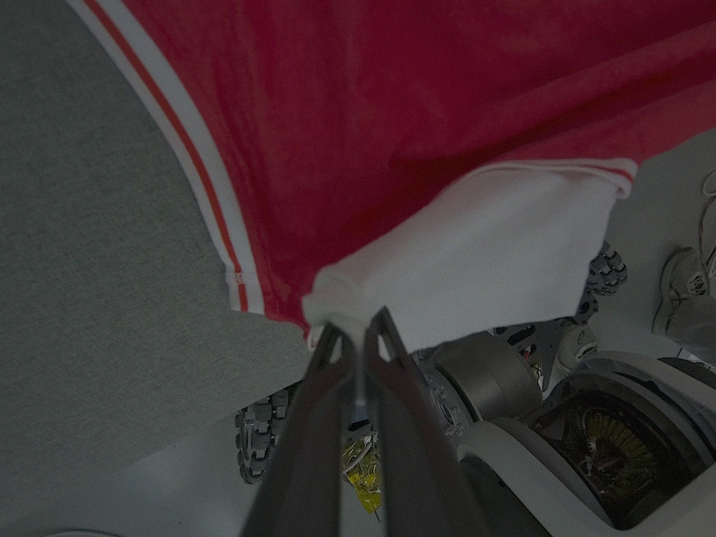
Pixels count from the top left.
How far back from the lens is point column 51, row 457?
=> 200 millimeters
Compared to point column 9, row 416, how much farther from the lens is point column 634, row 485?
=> 141 millimeters
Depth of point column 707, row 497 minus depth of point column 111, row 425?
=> 75 millimeters
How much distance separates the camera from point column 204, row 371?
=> 214 millimeters
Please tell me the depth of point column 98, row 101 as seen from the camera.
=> 137 millimeters
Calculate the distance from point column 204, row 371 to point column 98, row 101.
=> 144 millimeters
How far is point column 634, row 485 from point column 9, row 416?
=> 460 millimeters
